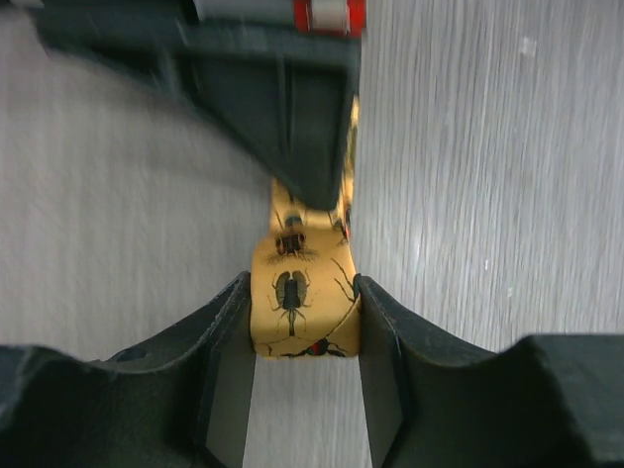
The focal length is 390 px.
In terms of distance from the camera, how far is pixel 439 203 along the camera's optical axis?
0.196 metres

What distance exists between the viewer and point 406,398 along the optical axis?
0.070 meters

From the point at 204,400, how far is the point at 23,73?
21.2 cm

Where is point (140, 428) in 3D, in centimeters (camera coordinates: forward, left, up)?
(5.2, 2.3, -2.6)

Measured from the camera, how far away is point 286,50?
4.43 inches

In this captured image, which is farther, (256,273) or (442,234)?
(442,234)

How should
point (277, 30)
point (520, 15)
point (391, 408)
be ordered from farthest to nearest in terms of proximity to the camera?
point (520, 15) → point (277, 30) → point (391, 408)

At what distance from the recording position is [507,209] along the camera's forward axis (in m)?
0.195

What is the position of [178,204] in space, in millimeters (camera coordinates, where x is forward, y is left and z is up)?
(198, 68, 15)

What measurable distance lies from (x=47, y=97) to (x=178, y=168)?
0.077m

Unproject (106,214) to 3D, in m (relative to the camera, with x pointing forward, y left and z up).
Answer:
(0.198, 0.105, 0.010)

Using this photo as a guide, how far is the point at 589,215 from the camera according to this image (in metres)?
0.195

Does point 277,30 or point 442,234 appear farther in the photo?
point 442,234

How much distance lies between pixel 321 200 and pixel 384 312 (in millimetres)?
64

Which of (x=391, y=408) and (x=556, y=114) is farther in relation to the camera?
(x=556, y=114)

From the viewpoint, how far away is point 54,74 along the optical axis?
0.197 meters

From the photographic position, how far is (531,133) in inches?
7.65

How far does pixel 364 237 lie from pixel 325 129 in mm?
71

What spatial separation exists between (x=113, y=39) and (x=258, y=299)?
0.292ft

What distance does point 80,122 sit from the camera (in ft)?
0.648

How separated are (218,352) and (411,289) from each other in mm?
135

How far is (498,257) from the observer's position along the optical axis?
0.196 meters

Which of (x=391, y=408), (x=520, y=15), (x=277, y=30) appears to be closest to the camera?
(x=391, y=408)
